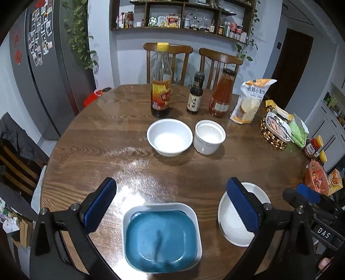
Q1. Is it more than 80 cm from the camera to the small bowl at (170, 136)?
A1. No

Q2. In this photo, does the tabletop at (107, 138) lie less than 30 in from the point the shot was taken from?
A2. Yes

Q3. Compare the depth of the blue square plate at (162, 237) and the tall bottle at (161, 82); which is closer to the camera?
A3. blue square plate

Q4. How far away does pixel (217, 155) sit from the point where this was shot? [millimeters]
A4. 362

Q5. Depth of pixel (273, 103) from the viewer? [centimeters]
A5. 57.8

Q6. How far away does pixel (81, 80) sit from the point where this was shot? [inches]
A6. 36.9

